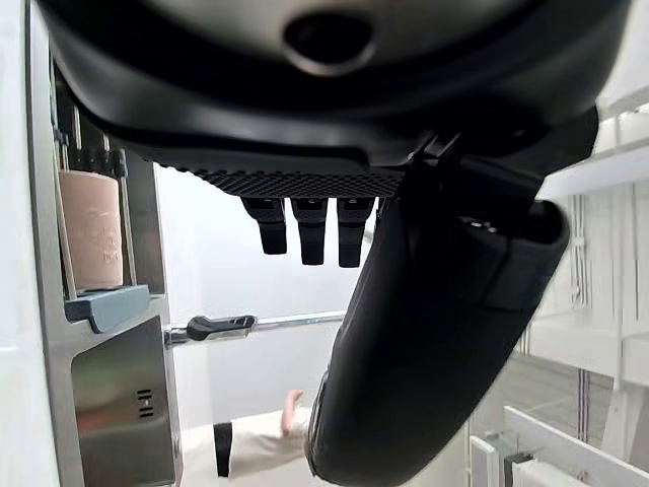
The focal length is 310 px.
1. Distance of the point at (360, 466) from the lens? I need it in centimetres.
8.0
2. Estimate how far from the lens the point at (207, 152) is. I need it in centimetres.
5.7
3. Estimate the true distance between the point at (318, 169) and the point at (130, 416). I need it in centimetres.
55.9
